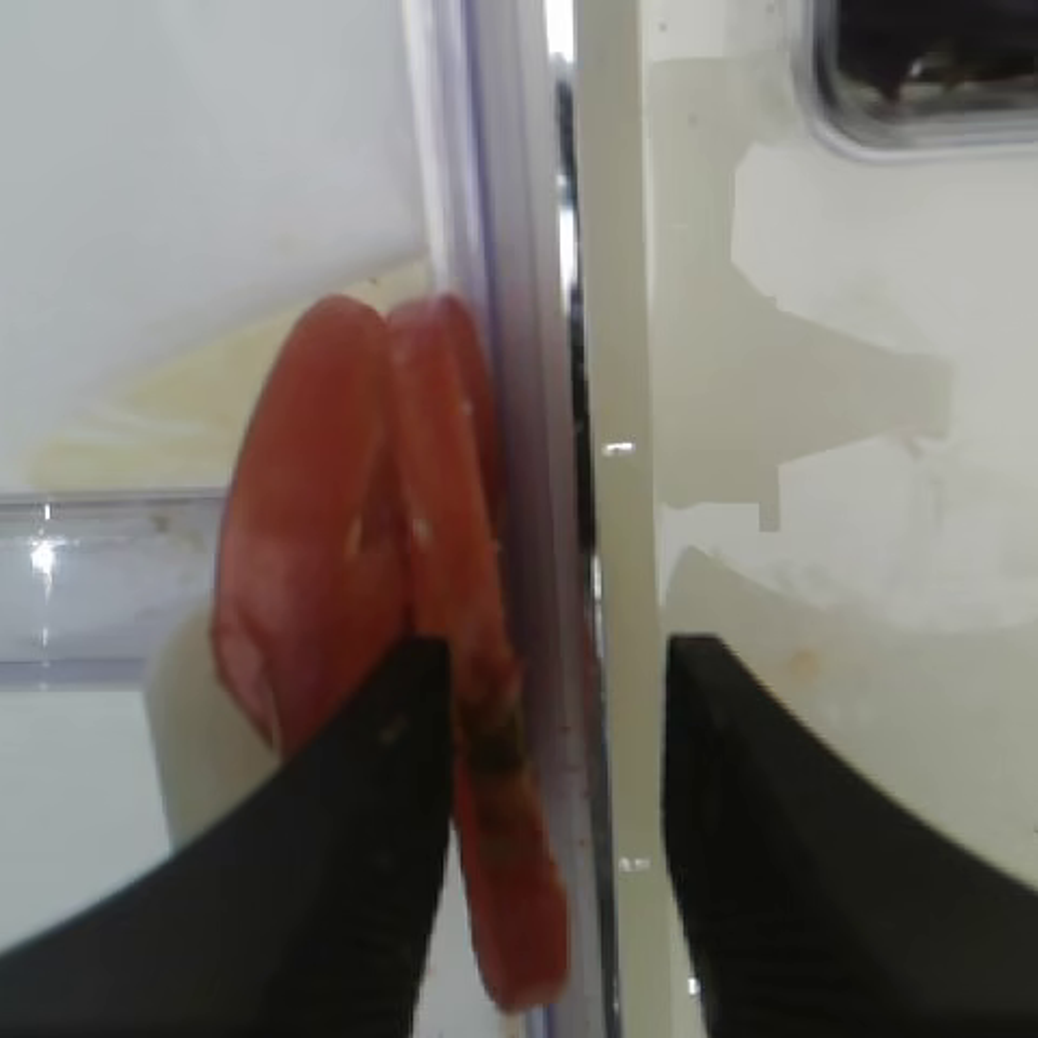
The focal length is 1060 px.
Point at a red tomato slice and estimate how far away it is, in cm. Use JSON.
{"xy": [312, 595], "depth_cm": 11.6}
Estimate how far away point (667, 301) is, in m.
0.16
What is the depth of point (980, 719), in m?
0.17
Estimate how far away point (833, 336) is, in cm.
15.9
